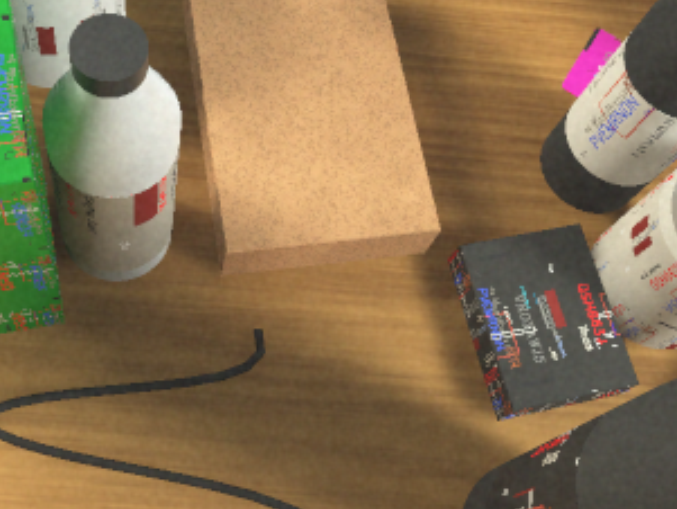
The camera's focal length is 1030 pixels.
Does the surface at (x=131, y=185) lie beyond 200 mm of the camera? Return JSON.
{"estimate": true}
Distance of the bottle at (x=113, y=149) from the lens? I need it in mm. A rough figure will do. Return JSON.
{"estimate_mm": 409}
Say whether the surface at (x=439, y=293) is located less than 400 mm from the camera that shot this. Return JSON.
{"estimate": false}
